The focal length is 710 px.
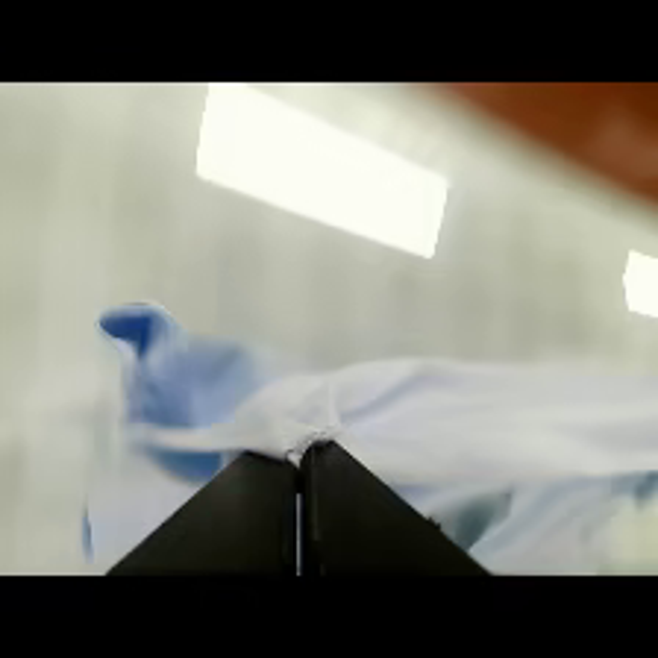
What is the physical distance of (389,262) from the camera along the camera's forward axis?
61.2 centimetres

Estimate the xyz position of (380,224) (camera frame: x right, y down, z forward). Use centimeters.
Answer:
(6.4, -10.0, 61.2)

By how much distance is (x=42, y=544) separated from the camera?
420 mm

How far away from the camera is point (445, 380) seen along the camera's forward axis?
618 millimetres

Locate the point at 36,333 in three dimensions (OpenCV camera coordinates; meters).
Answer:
(-0.167, -0.004, 0.438)

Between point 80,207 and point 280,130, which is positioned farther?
point 280,130

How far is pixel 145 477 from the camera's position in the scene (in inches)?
18.07

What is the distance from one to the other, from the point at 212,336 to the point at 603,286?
49.3 centimetres

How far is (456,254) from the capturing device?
66.2cm

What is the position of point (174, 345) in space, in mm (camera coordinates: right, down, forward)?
(-90, 3, 484)

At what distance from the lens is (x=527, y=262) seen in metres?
0.720

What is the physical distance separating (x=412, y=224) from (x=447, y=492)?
0.236 meters

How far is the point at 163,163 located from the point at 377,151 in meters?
0.208

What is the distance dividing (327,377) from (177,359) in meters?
0.129

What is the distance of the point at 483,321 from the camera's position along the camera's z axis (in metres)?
0.666

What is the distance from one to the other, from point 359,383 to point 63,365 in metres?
0.232

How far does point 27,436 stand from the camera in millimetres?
427

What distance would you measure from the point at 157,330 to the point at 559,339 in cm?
43.7

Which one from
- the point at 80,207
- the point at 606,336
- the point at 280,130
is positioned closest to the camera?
the point at 80,207

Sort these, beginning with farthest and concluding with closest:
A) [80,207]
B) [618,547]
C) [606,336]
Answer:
1. [606,336]
2. [618,547]
3. [80,207]

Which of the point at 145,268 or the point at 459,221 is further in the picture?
the point at 459,221

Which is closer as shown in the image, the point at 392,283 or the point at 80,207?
the point at 80,207

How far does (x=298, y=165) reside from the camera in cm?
56.8
